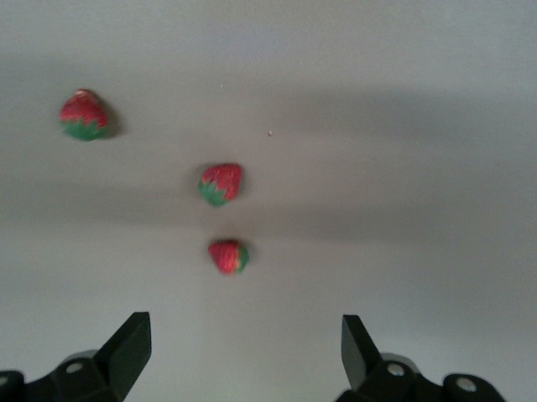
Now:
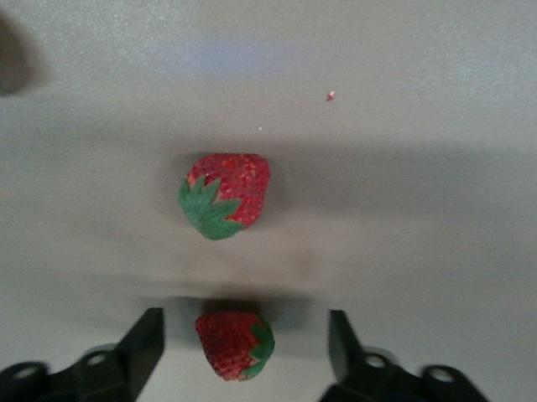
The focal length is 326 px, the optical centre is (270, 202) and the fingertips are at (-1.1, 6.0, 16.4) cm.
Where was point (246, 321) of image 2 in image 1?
[233, 247]
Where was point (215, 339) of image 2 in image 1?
[217, 256]
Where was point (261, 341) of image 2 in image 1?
[241, 255]
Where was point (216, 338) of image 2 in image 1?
[218, 254]
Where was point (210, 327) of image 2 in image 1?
[215, 250]
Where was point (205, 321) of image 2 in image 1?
[212, 246]
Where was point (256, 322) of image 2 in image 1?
[238, 247]
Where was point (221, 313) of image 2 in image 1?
[220, 243]
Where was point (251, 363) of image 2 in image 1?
[238, 267]
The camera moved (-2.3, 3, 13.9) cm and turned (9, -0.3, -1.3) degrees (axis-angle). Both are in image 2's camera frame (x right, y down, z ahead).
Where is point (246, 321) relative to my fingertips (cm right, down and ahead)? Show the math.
Same point in image 1: (233, 247)
Lens distortion: small, but there's too little parallax to triangulate reliably
Depth ≈ 15.3 cm
Right of the camera = (x - centre x) · depth / focal length = (246 - 270) · 15.3 / 326 = -1.1 cm
Down from the camera = (y - centre y) · depth / focal length = (321 - 202) · 15.3 / 326 = 5.6 cm
From the fingertips = (right, down, depth) - fingertips = (-1.1, 5.6, 15.3) - (-1.1, 6.0, 16.4) = (0.0, -0.4, -1.1) cm
Between the fingers? yes
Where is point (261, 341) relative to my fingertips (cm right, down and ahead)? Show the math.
Same point in image 1: (241, 255)
Lens distortion: small
With the camera's turn undone = (241, 255) rotated by (-9, 0.3, 1.3) degrees = (240, 309)
Disparity in y = 309 - 341 = -32 px
Pixels from centre = 309 - 202 = 107 px
Depth = (focal length · move down - pixels from centre · move ahead) / disparity = (326 · 3 - 107 · 13.9) / (-32) = (978 - 1487.3) / (-32) = -509.3 / (-32) = 15.9 cm
Right of the camera = (x - centre x) · depth / focal length = (261 - 270) · 15.9 / 326 = -0.4 cm
Down from the camera = (y - centre y) · depth / focal length = (341 - 202) · 15.9 / 326 = 6.8 cm
From the fingertips = (right, down, depth) - fingertips = (-0.4, 6.8, 15.9) - (-1.1, 6.0, 16.4) = (0.7, 0.8, -0.5) cm
Between the fingers? yes
